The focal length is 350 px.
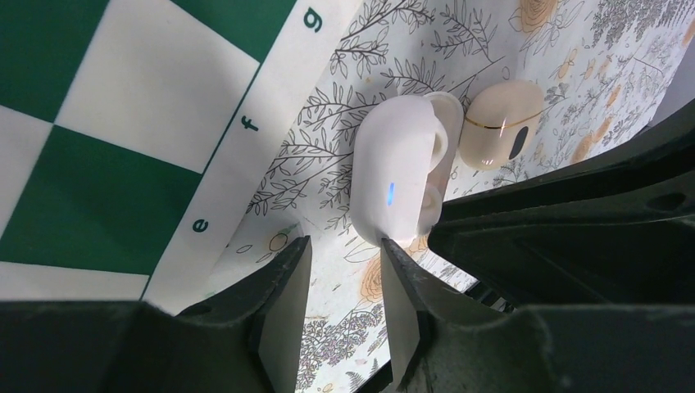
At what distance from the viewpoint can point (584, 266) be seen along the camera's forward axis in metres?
0.126

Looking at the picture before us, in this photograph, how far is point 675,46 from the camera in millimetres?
381

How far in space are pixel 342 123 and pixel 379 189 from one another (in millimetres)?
29

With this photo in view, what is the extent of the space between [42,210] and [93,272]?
23mm

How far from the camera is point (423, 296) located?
8.3cm

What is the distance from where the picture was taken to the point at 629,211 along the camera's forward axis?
0.108 meters

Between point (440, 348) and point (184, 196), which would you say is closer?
point (440, 348)

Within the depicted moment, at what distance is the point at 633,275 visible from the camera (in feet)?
0.392

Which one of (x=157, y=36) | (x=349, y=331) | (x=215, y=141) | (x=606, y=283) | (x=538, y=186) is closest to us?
(x=157, y=36)

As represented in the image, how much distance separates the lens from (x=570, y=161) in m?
0.335

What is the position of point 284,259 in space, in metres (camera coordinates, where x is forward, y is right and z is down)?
(0.111, -0.020, 0.019)

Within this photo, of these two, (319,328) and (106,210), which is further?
(319,328)

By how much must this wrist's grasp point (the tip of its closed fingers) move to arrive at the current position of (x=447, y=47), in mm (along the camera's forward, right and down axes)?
(2, 44, -85)

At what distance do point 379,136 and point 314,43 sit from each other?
0.037 m

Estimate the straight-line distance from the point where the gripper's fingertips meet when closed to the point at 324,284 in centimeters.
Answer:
3.6

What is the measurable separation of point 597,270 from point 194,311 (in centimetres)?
13.1

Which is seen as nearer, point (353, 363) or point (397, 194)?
point (397, 194)

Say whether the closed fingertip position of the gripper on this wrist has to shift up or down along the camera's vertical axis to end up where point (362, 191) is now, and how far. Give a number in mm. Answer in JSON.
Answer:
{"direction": "up", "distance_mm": 22}

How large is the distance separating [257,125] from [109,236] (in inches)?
2.06

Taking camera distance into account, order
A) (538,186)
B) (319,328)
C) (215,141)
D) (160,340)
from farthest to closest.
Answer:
(319,328), (538,186), (215,141), (160,340)

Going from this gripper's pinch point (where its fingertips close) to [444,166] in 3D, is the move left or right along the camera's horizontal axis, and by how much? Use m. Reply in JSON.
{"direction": "right", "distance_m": 0.045}

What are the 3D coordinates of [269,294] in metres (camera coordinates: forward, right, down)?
(0.085, -0.019, 0.023)

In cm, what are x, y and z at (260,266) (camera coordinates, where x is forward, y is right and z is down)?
(14.2, -3.6, 2.7)

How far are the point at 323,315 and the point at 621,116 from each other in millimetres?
391

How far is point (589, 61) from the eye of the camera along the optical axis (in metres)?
0.255

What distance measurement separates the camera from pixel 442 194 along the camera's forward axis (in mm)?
160

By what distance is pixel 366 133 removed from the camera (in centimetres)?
12.9
